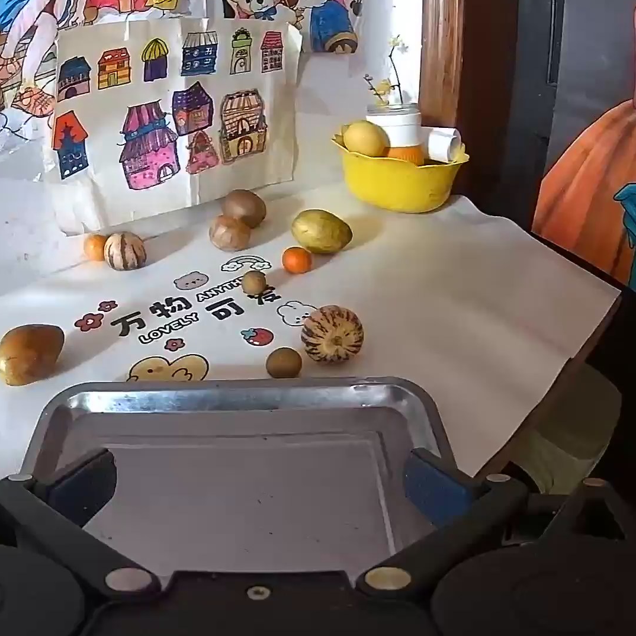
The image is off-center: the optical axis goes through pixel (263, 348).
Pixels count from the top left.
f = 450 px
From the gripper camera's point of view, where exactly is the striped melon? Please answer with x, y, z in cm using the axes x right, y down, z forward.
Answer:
(6.2, -0.9, 36.6)
